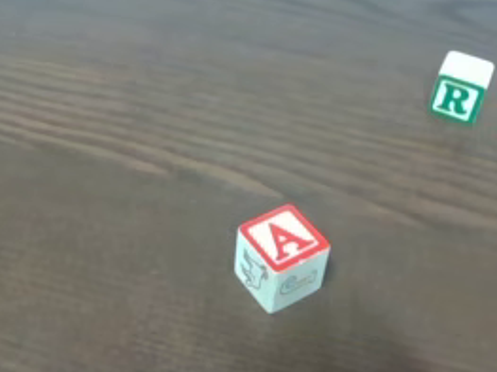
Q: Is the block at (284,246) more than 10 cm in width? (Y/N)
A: N
